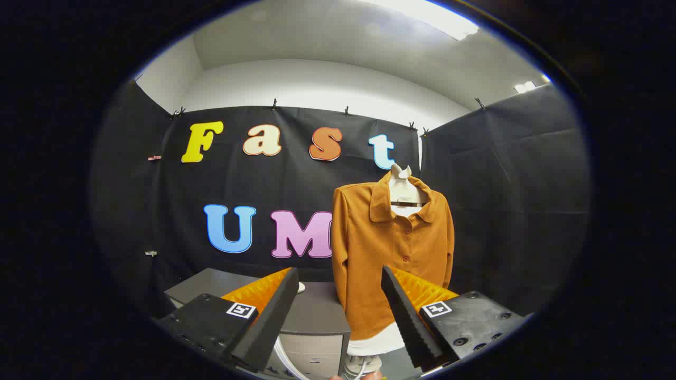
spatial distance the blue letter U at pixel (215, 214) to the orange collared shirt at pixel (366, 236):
85.2 centimeters
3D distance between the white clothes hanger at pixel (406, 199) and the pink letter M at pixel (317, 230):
60.0 centimeters
